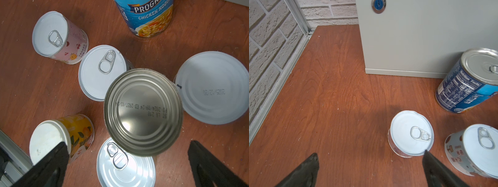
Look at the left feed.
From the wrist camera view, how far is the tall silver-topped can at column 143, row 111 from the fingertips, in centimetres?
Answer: 3.2 centimetres in a straight line.
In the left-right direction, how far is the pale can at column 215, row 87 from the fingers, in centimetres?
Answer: From here, 9.9 centimetres to the right.
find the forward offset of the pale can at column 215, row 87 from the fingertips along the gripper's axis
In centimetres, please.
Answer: 5.8 centimetres or so.
